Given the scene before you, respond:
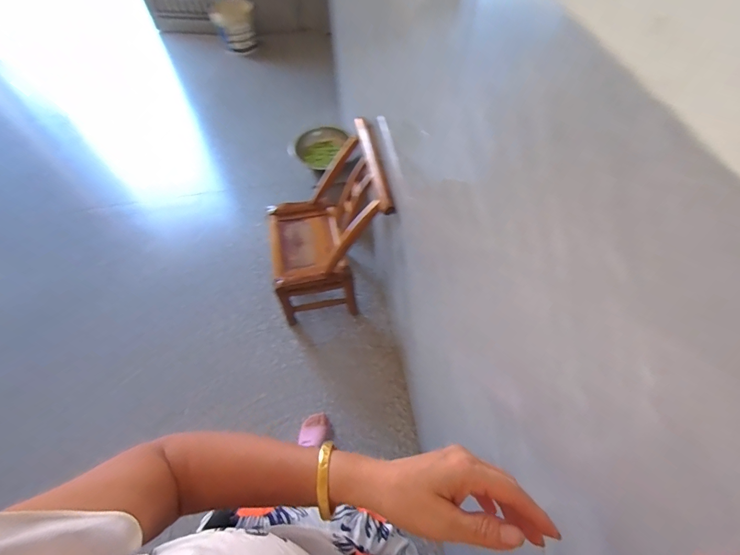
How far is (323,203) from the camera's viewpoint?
128.3 cm

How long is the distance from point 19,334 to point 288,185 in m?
1.33

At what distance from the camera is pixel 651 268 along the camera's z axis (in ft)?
0.70

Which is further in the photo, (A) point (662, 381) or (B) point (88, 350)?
(B) point (88, 350)

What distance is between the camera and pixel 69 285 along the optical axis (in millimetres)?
1603

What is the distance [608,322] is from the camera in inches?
9.91

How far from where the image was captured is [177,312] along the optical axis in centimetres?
140.3

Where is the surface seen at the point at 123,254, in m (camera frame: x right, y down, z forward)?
(-1.137, -0.105, 1.641)

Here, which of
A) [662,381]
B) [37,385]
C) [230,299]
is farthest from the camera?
[37,385]

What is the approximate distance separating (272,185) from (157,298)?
0.74m

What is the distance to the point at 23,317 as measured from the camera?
1.53m

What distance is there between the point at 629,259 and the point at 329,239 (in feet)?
3.42

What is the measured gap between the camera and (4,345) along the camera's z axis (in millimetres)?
1496

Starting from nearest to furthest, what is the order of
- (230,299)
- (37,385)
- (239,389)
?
(239,389), (230,299), (37,385)

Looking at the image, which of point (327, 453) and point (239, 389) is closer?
point (327, 453)

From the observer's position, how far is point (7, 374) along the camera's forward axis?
4.904ft

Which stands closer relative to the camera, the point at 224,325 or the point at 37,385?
the point at 224,325

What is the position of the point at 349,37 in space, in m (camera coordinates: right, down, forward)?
(-0.099, -1.148, 1.708)

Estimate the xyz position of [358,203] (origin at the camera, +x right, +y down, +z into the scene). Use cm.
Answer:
(-3.5, -21.8, 104.9)

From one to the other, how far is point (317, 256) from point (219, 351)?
1.723 feet

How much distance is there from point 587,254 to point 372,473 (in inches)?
9.24

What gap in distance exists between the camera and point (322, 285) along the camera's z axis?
118.1 centimetres

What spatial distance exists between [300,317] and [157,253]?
0.78m
